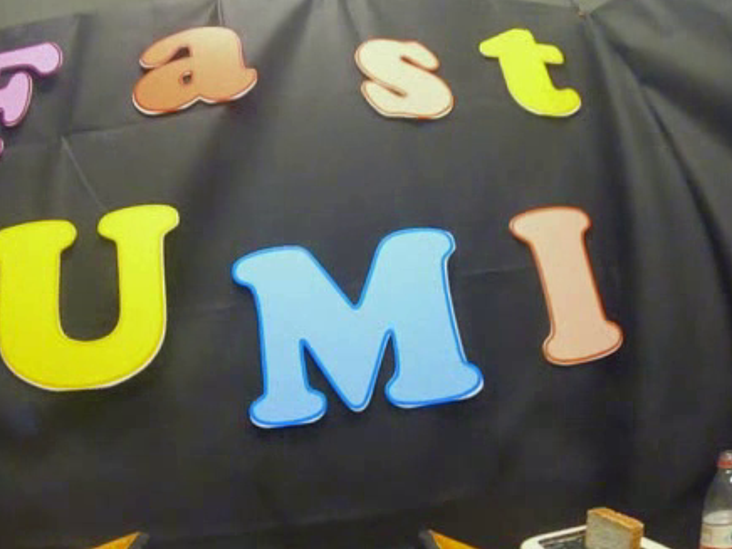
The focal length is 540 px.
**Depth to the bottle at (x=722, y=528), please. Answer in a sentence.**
From where the picture was taken, the bottle at (x=722, y=528) is about 472mm away.

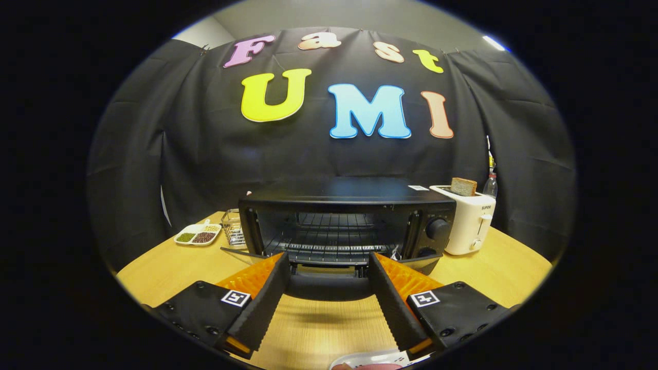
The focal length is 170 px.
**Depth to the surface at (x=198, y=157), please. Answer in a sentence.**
From where the picture was taken, the surface at (x=198, y=157) is about 570mm away.

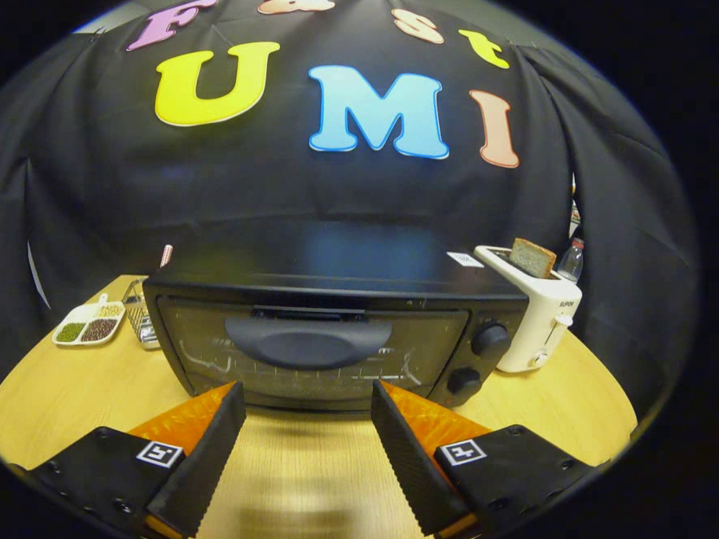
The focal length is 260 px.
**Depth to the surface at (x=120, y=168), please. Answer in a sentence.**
From where the picture was taken, the surface at (x=120, y=168) is about 428mm away.

